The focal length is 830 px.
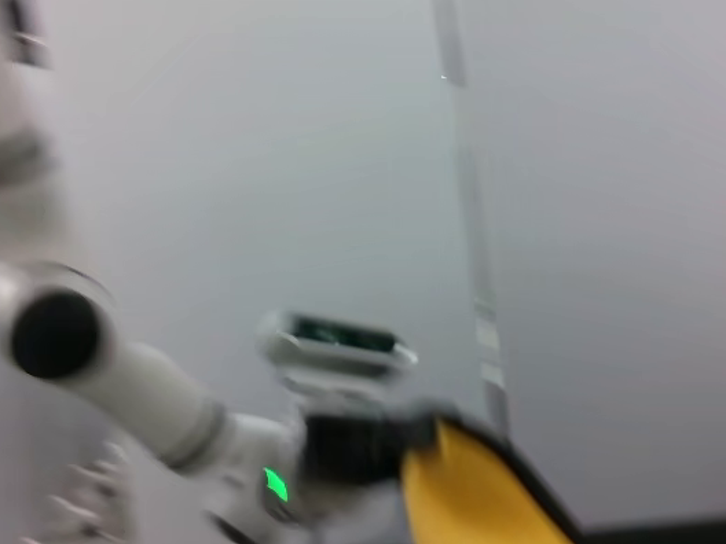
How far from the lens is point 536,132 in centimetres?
78.2

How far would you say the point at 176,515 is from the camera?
0.90 meters

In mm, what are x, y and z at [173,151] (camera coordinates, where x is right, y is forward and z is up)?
(-183, 818, 117)

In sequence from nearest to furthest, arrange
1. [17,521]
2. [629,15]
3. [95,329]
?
[95,329] → [629,15] → [17,521]

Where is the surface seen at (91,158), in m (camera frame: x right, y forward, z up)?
(-0.263, 0.823, 0.110)

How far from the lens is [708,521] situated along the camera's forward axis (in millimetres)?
710

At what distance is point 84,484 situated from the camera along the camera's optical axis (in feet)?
9.77

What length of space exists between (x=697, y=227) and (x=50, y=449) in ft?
8.29

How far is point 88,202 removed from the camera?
0.83 metres

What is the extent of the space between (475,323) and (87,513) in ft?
7.59

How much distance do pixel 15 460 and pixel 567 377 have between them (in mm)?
2122

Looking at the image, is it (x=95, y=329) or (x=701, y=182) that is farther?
(x=701, y=182)

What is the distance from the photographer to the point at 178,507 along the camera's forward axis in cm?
89.3

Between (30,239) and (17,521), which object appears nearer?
(30,239)

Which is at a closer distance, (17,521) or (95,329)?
(95,329)

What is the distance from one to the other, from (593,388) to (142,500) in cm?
48.3

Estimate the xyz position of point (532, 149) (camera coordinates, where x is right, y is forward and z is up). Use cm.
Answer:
(16.1, 78.5, 11.7)

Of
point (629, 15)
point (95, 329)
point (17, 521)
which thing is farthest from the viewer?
point (17, 521)

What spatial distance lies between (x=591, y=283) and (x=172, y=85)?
445 mm

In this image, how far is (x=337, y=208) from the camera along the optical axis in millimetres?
815

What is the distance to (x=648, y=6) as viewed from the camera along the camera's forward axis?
753 millimetres

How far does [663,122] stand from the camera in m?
0.77

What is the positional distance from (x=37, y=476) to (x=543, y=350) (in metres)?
2.27
